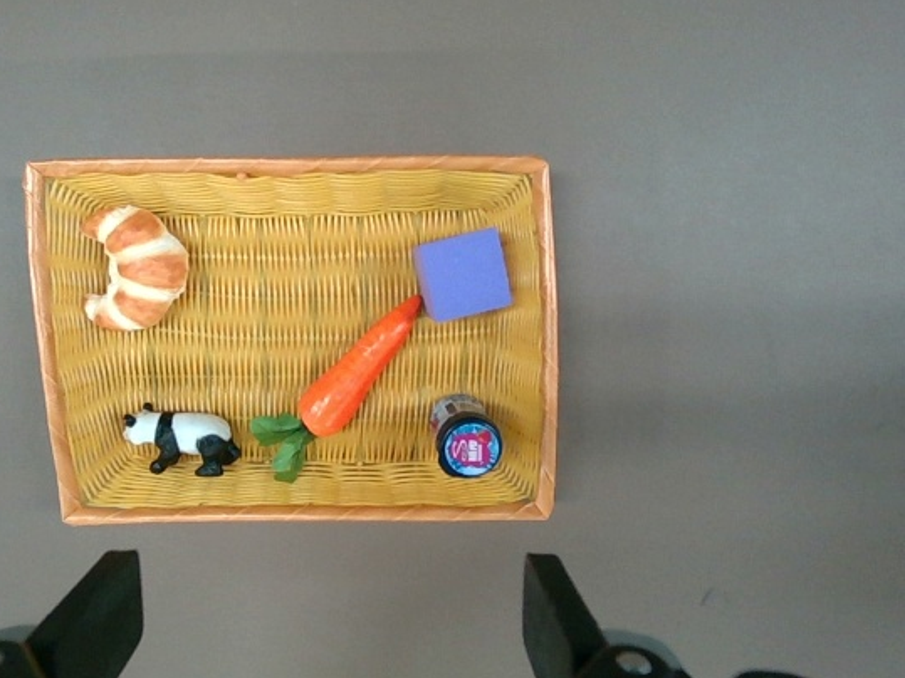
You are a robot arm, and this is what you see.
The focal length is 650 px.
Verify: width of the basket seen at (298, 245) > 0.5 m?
No.
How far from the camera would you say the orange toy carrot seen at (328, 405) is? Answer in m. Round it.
Its depth is about 0.52 m.
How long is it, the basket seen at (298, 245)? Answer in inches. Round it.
16 in.
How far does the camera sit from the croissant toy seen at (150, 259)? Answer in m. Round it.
Around 0.50 m.
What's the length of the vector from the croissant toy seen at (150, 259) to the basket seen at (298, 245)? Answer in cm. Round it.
roughly 12 cm
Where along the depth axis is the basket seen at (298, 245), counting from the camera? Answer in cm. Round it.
It's about 55 cm away.
